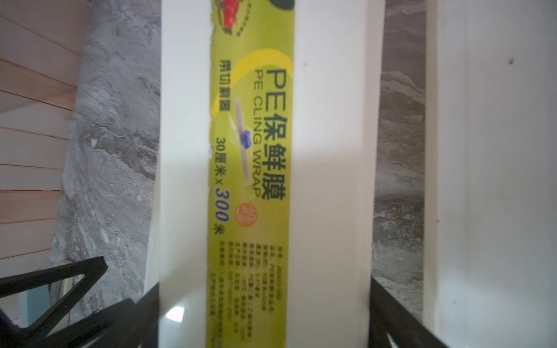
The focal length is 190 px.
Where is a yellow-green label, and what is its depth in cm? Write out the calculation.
Pixel: (252, 47)
Edges: (209, 173), (289, 174)
Span in pixels = sqrt((289 - 209)**2 + (174 - 173)**2) = 80 px
Physical span ~ 2.8 cm
Distance = focal length * physical span / span in pixels = 190 * 2.8 / 80 = 6.7 cm
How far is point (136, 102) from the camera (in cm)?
35.5
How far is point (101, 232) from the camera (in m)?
0.37
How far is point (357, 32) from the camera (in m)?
0.06
